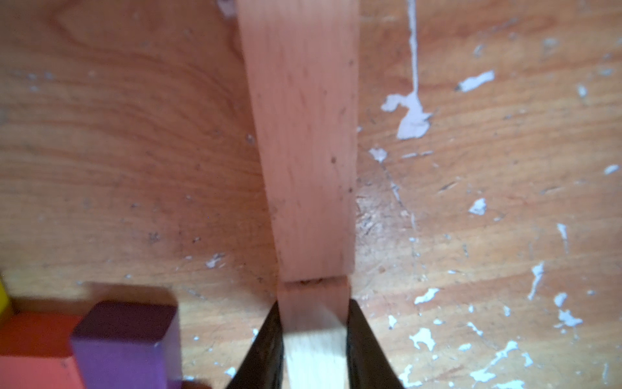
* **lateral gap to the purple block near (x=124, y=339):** Left by 6.8 cm.
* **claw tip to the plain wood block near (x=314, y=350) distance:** 1.6 cm.
